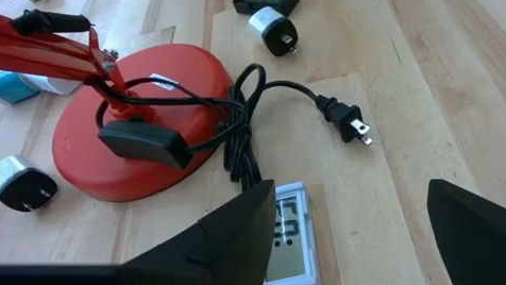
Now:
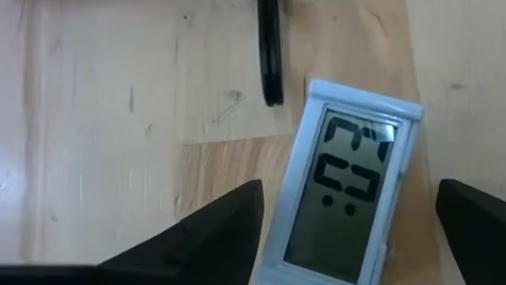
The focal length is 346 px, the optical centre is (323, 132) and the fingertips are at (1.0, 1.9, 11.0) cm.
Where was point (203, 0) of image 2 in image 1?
[216, 200]
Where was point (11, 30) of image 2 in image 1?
[109, 226]
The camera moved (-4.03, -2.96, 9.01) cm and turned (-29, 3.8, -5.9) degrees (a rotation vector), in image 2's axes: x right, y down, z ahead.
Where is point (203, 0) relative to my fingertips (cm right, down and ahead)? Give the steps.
In image 1: (216, 200)
Lens distortion: small, but there's too little parallax to triangulate reliably
Depth by eye ≈ 12.6 cm
Right of the camera = (x − centre x) × depth / focal length = (203 − 323) × 12.6 / 346 = -4.4 cm
Down from the camera = (y − centre y) × depth / focal length = (0 − 132) × 12.6 / 346 = -4.8 cm
From the fingertips = (right, down, depth) − fingertips = (-4.4, -4.8, 12.6) − (1.0, 1.9, 11.0) = (-5.4, -6.7, 1.6) cm
Would the fingertips close on that exact spot? no
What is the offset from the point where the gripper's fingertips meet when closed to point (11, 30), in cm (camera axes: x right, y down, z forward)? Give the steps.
In image 1: (109, 226)
Lens distortion: small
Without the rotation = (109, 226) rotated by (29, -3.8, 5.9) degrees = (74, 22)
Disparity in x = 74 − 11 = 63 px
Pixels from centre = 74 − 323 = -249 px
Depth = (focal length × move right − pixels from centre × move ahead) / disparity = (346 × (-4.03) − (-249) × 9.01) / 63 = (-1394.38 − (-2243.49)) / 63 = 849.11 / 63 = 13.5 cm
Right of the camera ≈ -12.4 cm
Down from the camera ≈ -4.0 cm
From the fingertips = (right, down, depth) − fingertips = (-12.4, -4.0, 13.5) − (1.0, 1.9, 11.0) = (-13.4, -5.9, 2.5) cm
Would the fingertips close on that exact spot? no
